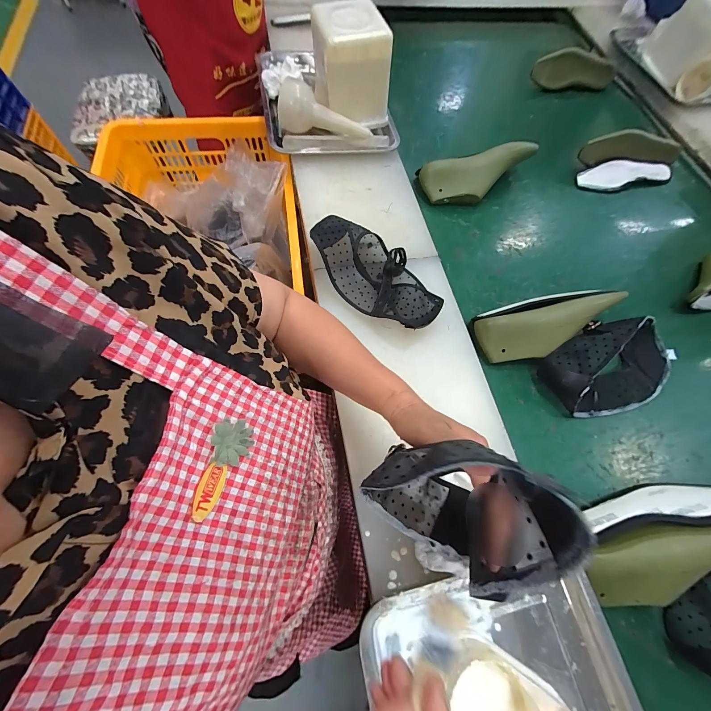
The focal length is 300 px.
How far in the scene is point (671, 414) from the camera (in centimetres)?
55.3

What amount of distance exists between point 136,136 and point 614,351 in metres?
1.171

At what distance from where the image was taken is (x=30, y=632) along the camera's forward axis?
0.473 ft

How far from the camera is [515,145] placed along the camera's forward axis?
682 mm

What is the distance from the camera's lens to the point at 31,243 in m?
0.151

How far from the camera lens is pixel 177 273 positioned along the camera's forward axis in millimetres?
208

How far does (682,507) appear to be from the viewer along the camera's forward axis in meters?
0.438

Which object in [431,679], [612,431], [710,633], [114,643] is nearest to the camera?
[114,643]

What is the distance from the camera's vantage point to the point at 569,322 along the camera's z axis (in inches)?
20.97

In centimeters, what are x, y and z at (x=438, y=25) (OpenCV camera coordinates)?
(30.2, -119.8, 109.2)

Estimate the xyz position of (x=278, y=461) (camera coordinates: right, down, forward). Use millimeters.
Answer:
(-68, 93, 265)

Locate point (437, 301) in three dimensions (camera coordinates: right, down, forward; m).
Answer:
(0.137, -0.090, 0.501)

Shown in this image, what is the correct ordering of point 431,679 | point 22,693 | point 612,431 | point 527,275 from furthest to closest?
point 527,275, point 612,431, point 431,679, point 22,693

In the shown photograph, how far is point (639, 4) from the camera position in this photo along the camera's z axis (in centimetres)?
105.0

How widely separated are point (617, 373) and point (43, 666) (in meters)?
0.764

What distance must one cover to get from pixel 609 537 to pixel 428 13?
1.620 metres

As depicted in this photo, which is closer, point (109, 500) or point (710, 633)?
point (109, 500)

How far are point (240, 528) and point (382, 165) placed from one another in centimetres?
74.3

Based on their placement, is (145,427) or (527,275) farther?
(527,275)

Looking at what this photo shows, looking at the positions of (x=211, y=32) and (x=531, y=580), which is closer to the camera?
(x=531, y=580)

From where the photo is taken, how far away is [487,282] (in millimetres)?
642

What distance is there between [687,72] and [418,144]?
34.00 inches

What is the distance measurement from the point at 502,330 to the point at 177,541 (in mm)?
538
